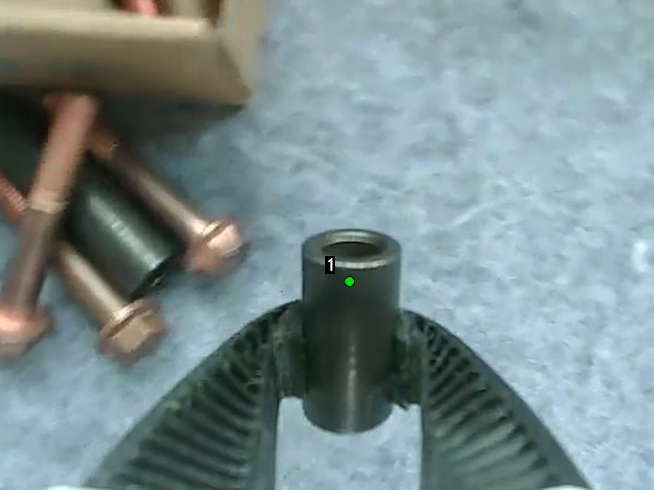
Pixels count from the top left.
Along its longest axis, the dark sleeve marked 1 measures 3.8 cm.
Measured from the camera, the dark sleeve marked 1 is 10.4 cm away.
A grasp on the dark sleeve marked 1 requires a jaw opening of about 1.7 cm.
